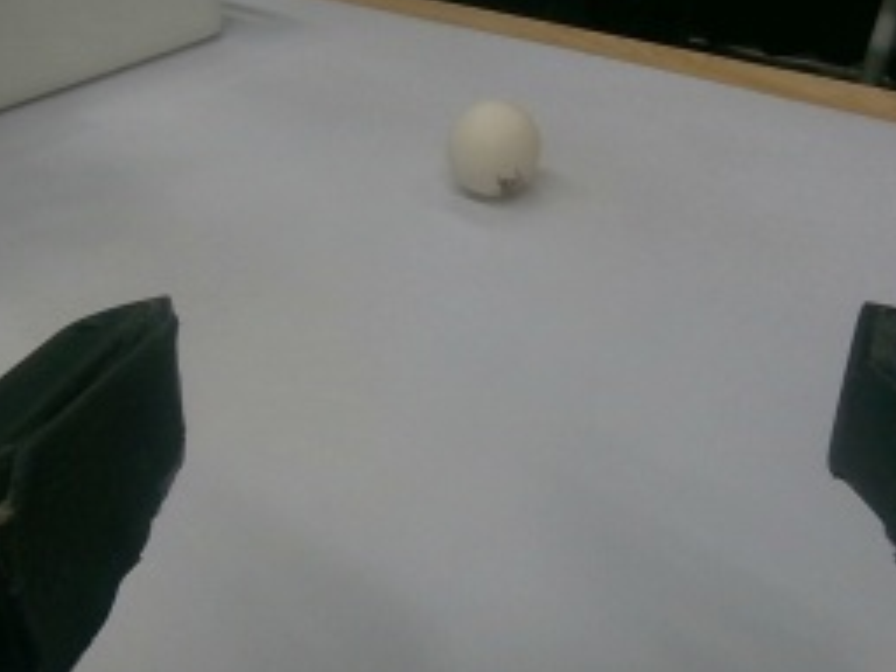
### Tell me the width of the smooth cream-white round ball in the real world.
3.6 centimetres

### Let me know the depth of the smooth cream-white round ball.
30.6 centimetres

